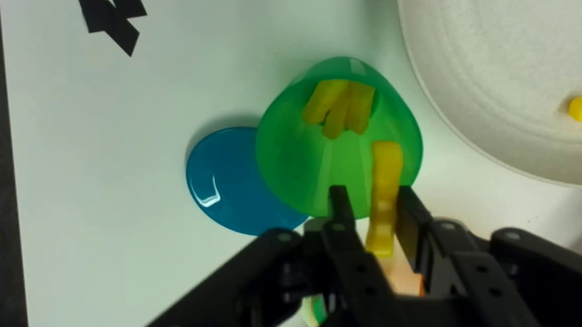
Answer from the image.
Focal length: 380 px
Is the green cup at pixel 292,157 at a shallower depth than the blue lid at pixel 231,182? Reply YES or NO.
YES.
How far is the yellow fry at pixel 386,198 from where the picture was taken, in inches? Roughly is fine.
Around 6 inches.
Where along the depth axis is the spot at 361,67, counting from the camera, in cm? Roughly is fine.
Around 18 centimetres.
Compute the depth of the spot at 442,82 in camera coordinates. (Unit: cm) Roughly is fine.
Around 21 centimetres.
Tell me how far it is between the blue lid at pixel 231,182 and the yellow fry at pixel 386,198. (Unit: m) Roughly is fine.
Around 0.15 metres.
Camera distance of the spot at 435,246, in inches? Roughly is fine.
Around 5 inches.
